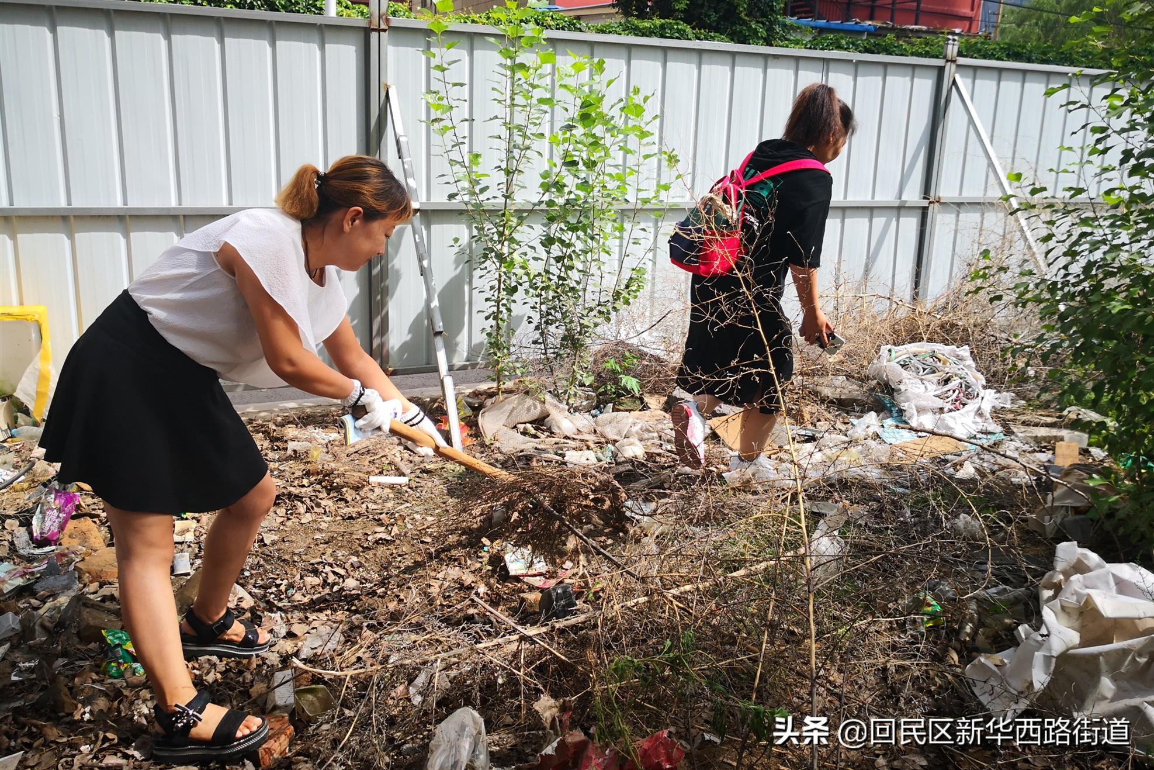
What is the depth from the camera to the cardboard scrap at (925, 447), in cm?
437.5
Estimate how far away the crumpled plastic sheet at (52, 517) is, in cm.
346.7
